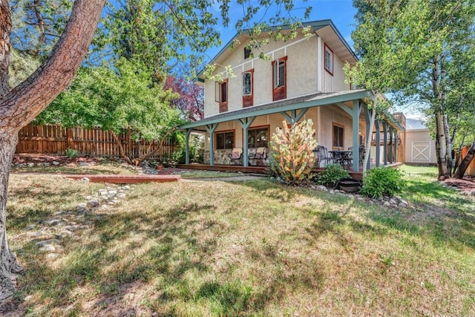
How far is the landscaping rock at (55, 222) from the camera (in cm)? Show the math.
Opposite edges: (44, 224), (66, 220)
Real size ≈ 34.2 cm
Size in pixels = √((66 - 44)² + (224 - 220)²) = 22 px
Focal length ≈ 230 px
Distance = focal length × real size / size in pixels = 230 × 34.2 / 22 = 357.5 cm
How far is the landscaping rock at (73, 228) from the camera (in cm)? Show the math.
Opposite edges: (65, 228), (79, 227)
Real size ≈ 21.3 cm
Size in pixels = √((79 - 65)² + (228 - 227)²) = 14 px
Distance = focal length × real size / size in pixels = 230 × 21.3 / 14 = 349.9 cm
